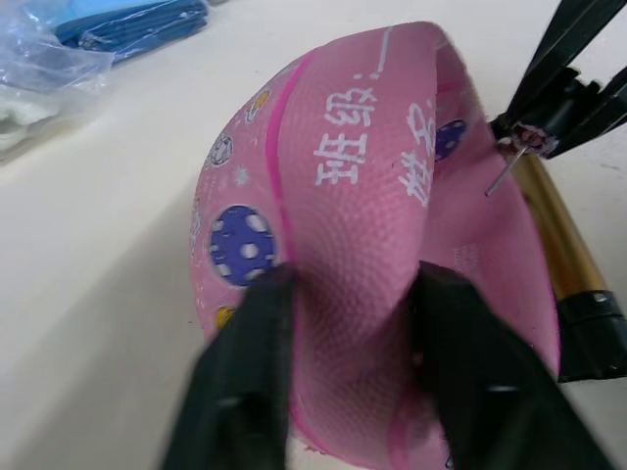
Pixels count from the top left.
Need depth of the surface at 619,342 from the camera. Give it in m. 0.188
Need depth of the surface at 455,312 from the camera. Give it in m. 0.069
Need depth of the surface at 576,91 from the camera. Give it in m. 0.128
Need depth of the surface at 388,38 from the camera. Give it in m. 0.108
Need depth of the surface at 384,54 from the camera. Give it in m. 0.103
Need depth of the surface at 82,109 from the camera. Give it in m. 0.340
